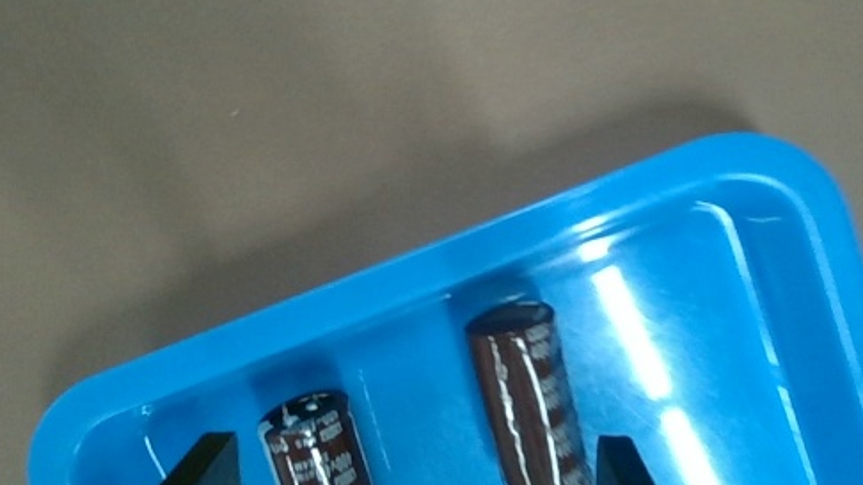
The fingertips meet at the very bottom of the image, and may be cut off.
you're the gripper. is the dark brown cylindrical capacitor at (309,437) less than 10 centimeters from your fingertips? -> Yes.
